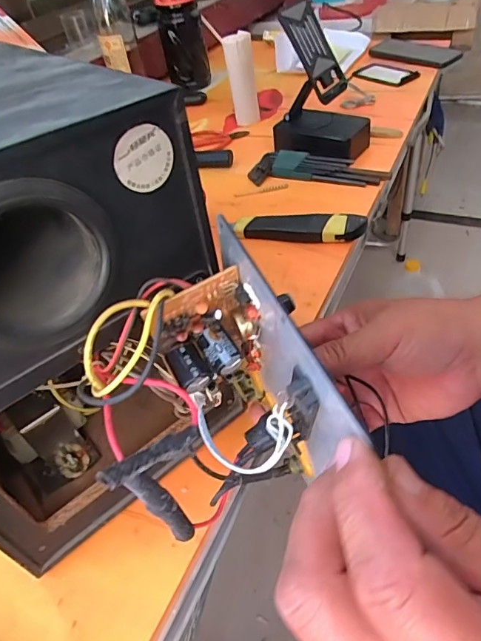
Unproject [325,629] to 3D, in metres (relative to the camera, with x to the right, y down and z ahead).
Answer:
(0.024, 0.088, 0.124)

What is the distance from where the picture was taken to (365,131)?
608mm

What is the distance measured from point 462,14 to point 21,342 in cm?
109.6

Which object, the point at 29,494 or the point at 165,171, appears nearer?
the point at 165,171

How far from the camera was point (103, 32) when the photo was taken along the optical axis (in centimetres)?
75.8

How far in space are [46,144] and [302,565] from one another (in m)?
0.165

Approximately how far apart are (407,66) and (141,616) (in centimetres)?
92.1

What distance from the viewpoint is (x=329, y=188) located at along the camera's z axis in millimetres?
564

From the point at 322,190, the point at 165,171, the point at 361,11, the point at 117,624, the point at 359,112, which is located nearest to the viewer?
the point at 165,171

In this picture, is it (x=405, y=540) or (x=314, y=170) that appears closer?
(x=405, y=540)

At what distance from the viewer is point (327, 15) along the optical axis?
44.87 inches

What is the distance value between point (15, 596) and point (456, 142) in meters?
1.852

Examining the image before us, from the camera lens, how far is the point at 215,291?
0.203 meters

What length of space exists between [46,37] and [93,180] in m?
0.801

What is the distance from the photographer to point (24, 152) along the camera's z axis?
0.161m

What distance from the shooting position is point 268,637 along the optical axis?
26.61 inches

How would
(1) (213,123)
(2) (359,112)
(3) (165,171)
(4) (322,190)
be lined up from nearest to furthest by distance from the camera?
(3) (165,171)
(4) (322,190)
(2) (359,112)
(1) (213,123)

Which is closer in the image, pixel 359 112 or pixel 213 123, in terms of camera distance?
pixel 359 112

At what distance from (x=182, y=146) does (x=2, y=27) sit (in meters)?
0.698

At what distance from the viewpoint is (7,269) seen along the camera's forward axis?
0.738 ft

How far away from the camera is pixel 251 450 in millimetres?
260

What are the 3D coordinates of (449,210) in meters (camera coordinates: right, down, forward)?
(0.658, -0.346, 1.379)

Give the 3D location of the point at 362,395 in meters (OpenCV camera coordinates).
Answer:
(0.084, 0.051, 0.302)
